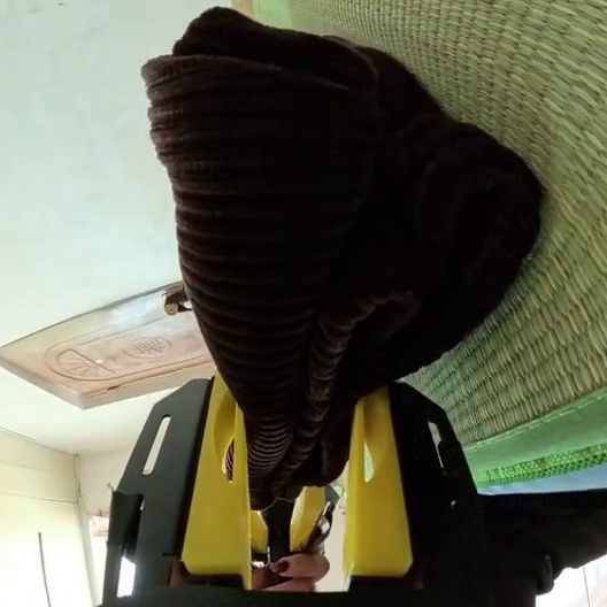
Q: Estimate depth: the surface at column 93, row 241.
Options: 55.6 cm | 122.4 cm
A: 122.4 cm
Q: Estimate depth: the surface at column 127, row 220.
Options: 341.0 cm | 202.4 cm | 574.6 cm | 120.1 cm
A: 120.1 cm
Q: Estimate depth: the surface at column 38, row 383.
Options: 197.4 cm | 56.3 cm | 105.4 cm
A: 197.4 cm
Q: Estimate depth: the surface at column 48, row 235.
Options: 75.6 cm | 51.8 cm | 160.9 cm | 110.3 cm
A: 110.3 cm
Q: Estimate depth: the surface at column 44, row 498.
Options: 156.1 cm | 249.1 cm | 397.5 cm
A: 249.1 cm
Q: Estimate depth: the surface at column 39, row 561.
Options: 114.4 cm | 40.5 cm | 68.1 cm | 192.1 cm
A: 192.1 cm
